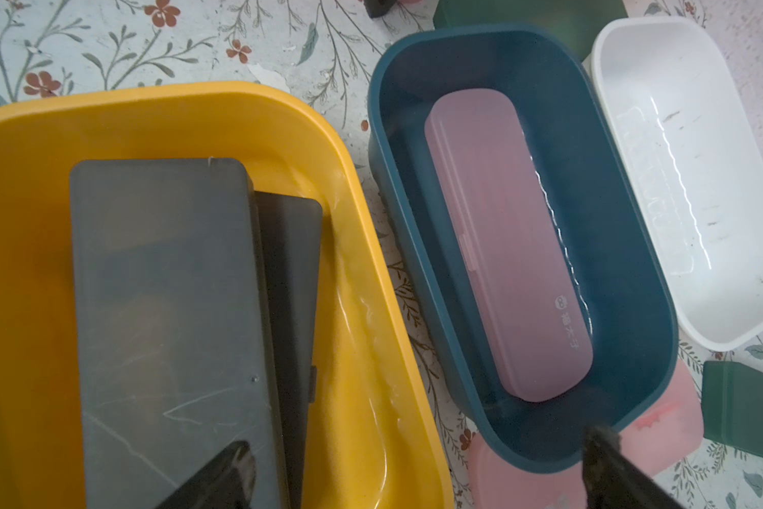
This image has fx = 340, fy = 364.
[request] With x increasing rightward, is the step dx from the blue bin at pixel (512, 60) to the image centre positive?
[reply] no
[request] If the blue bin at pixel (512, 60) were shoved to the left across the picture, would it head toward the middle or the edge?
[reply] the middle
